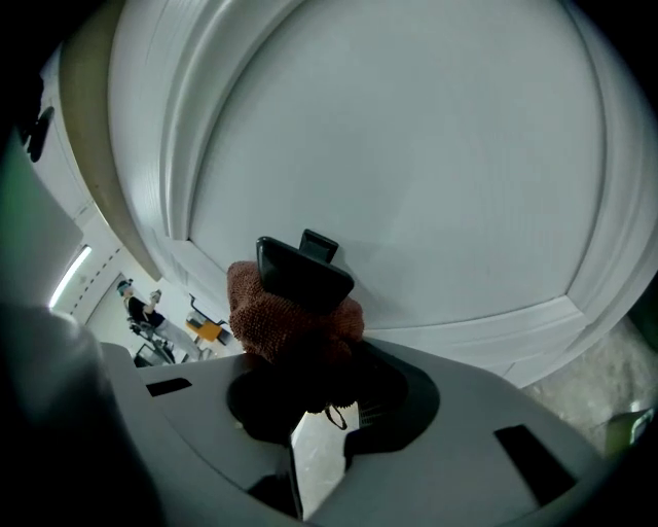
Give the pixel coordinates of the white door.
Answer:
(411, 154)

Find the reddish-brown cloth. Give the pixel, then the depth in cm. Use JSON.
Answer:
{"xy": [292, 327], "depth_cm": 7.4}

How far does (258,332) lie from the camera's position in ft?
0.24

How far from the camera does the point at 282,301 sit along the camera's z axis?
0.250ft

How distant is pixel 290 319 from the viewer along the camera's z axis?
7.5 cm

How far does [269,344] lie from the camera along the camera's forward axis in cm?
7.2

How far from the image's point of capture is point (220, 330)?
155.4 cm
